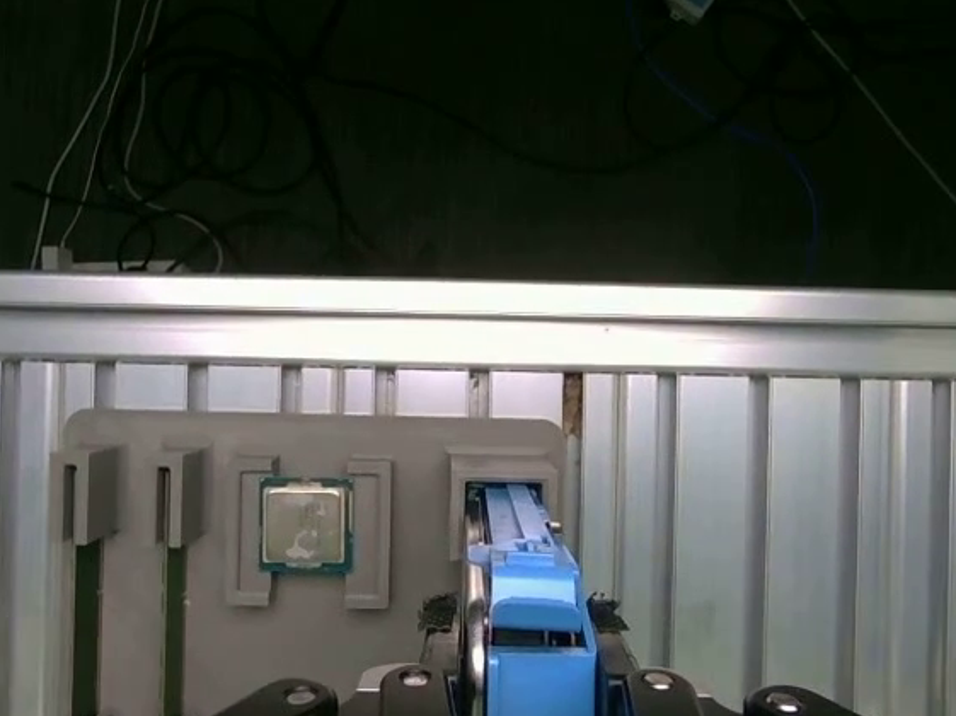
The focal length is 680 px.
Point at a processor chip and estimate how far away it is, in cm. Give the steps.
Position in the image: (305, 510)
Edges: (306, 479), (306, 570)
Size in the image = 570 - 479 = 91 px
True size ≈ 3.6 cm
Distance from the camera = focal length * true size / size in the image = 680 * 3.6 / 91 = 26.9 cm
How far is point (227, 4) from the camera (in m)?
1.118
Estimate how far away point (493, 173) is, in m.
1.116
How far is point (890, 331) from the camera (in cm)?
28.8
